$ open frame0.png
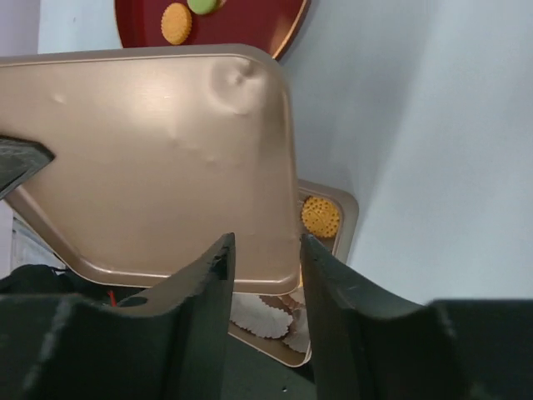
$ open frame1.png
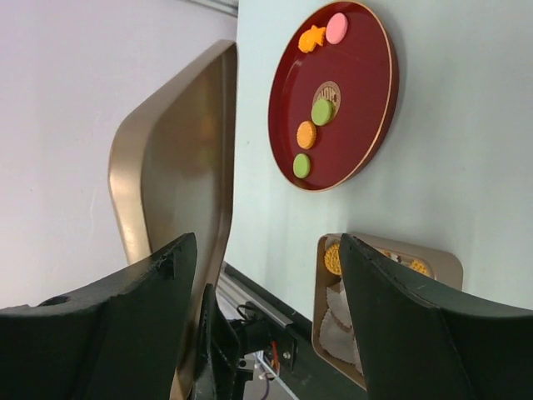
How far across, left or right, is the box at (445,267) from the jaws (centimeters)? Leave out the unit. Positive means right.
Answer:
18.8
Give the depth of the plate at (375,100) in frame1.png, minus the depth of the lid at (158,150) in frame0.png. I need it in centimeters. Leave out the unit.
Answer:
27.7
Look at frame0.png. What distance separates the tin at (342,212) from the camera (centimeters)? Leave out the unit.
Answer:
29.2
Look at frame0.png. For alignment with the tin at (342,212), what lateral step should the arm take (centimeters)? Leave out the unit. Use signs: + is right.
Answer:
6.6
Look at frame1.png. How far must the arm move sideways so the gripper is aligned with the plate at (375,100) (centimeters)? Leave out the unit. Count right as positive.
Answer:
14.9
